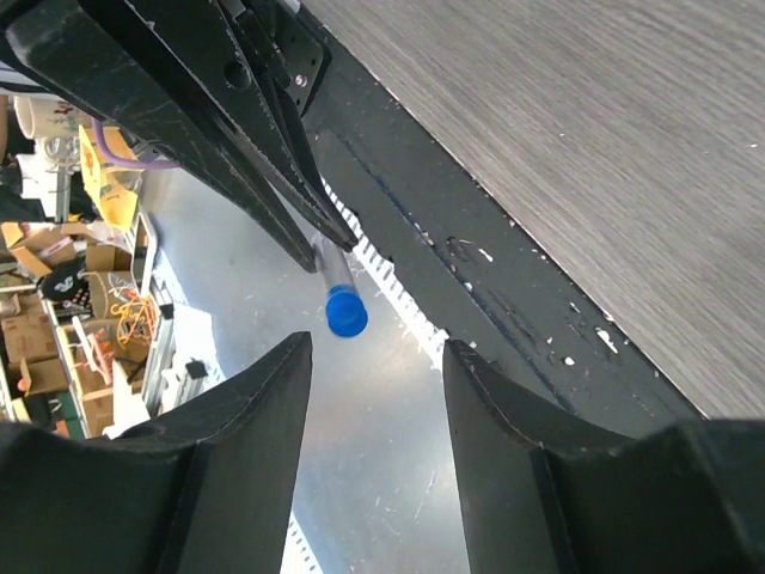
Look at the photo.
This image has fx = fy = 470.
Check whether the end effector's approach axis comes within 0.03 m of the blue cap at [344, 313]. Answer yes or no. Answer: yes
